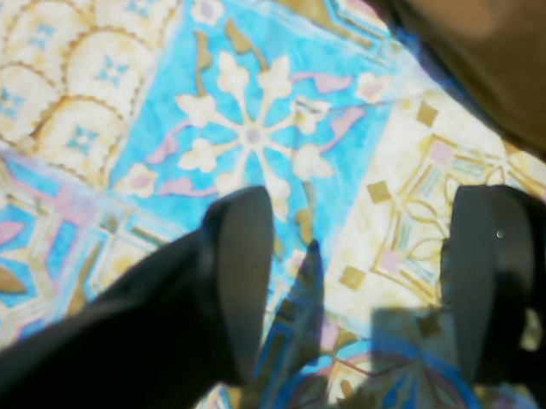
1. I'd like the distance from the camera to the spot at pixel 180,127.
About 0.194 m
2. How far from the spot at pixel 180,127 is the spot at pixel 414,291?
About 0.109 m
3. The spot at pixel 57,340 or the spot at pixel 47,82: which one is farther away from the camera?
The spot at pixel 47,82
4. What is the distance between the camera and the spot at pixel 414,343?
About 0.164 m
5. Which has the larger depth value, the spot at pixel 414,291 or the spot at pixel 111,238?
The spot at pixel 111,238
6. quick q: the spot at pixel 58,37 under 0.1 m from the cam?
No
